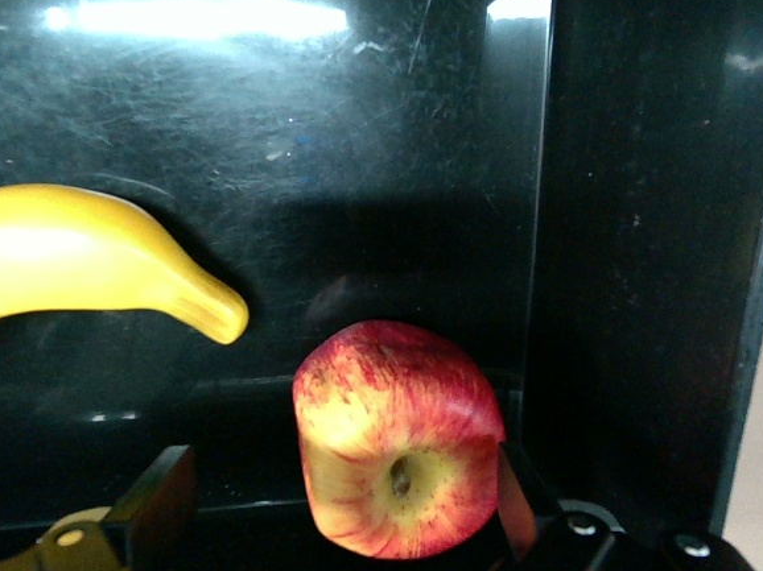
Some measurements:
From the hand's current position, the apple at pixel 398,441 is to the right.
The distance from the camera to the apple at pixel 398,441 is 0.149 metres.
